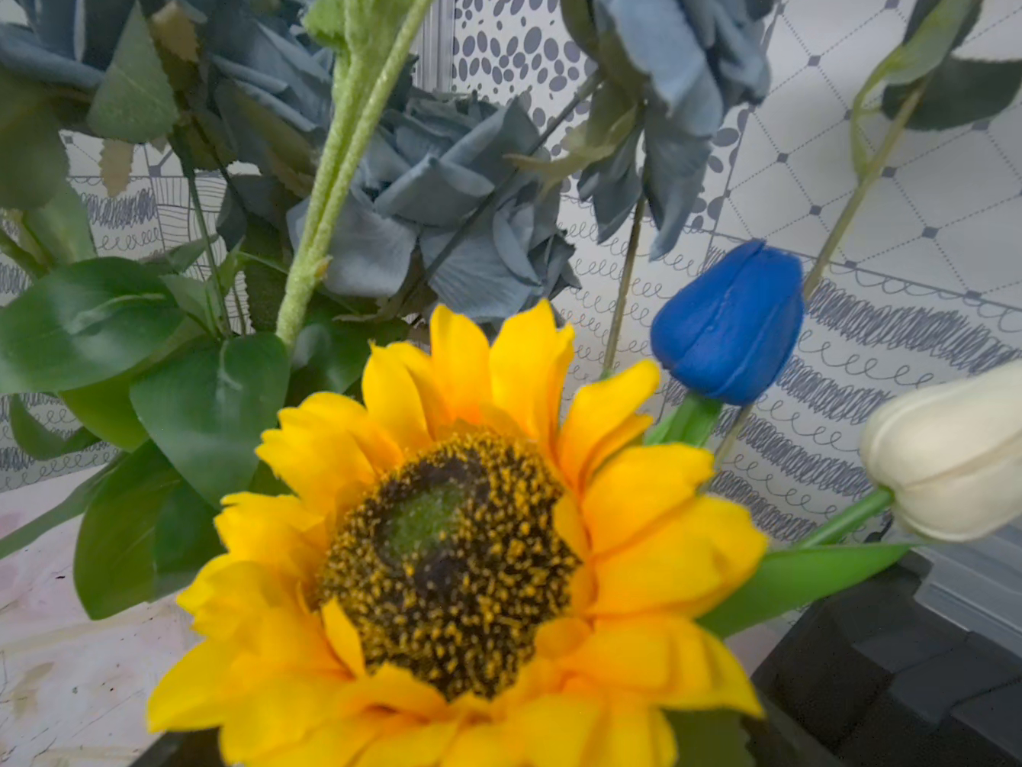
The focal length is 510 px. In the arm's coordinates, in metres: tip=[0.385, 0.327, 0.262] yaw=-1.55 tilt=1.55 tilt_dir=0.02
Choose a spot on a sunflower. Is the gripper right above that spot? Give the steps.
Sunflower: at (457, 581)
Going straight down, the gripper lands at: (471, 718)
Error right in the image ≈ -0.006 m
Error up in the image ≈ -0.003 m
Image right, in the arm's axes = (cos(yaw), sin(yaw)) = (cos(-1.55), sin(-1.55)) = (0.021, -1.000)
Image up, in the arm's axes = (-sin(yaw), cos(yaw)) = (1.000, 0.021)
Move = error right · image right + error up · image up = -0.006 · (0.021, -1.000) + (-0.003) · (1.000, 0.021) = (-0.003, 0.006) m
New position = tip + move = (0.385, 0.327) + (-0.003, 0.006) = (0.382, 0.333) m
Distance to move = √((-0.003)² + 0.006²) = 0.007 m
Lined up (within 0.02 m)? 0.007 < 0.02, so yes
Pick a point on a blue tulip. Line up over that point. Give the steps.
Blue tulip: at (730, 322)
Going straight down, the gripper lands at: (471, 718)
Error right in the image ≈ 0.063 m
Error up in the image ≈ 0.074 m
Image right, in the arm's axes = (cos(yaw), sin(yaw)) = (cos(-1.55), sin(-1.55)) = (0.021, -1.000)
Image up, in the arm's axes = (-sin(yaw), cos(yaw)) = (1.000, 0.021)
Move = error right · image right + error up · image up = 0.063 · (0.021, -1.000) + 0.074 · (1.000, 0.021) = (0.075, -0.061) m
New position = tip + move = (0.385, 0.327) + (0.075, -0.061) = (0.460, 0.266) m
Distance to move = √(0.075² + (-0.061)²) = 0.097 m
Lined up before moving (within 0.02 m)? 0.097 ≥ 0.02, so no
